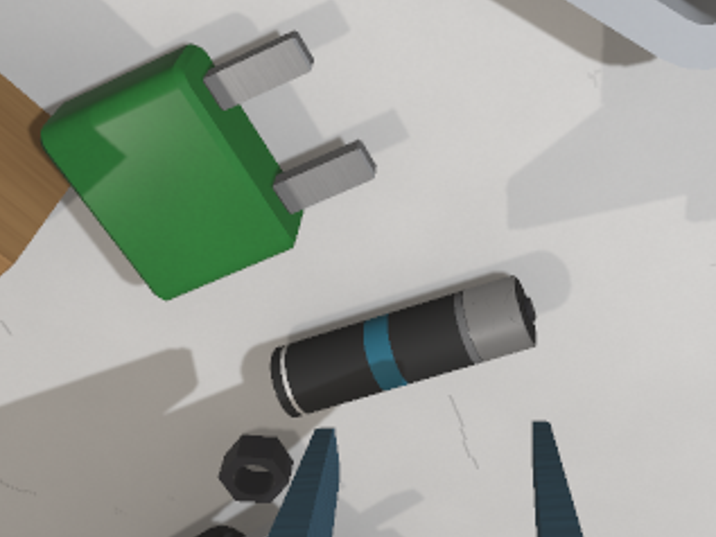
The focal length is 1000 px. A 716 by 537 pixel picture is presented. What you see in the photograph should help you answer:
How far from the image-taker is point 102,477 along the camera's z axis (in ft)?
0.76

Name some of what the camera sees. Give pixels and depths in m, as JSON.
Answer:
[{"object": "nut", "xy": [249, 479], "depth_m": 0.224}, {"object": "battery", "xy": [403, 346], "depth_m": 0.188}, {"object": "charger", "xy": [193, 163], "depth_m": 0.167}]

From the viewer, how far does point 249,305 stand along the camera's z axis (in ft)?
0.66

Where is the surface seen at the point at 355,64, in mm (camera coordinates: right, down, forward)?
(0, -35, 172)

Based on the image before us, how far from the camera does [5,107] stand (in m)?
0.17

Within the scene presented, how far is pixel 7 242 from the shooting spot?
6.17 inches

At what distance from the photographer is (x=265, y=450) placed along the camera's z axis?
0.22 metres

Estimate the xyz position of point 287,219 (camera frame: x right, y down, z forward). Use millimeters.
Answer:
(-12, -9, 177)

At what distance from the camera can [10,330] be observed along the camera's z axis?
21.0 centimetres

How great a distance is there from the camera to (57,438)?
0.738 ft

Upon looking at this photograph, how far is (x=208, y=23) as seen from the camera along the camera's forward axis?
17.0cm
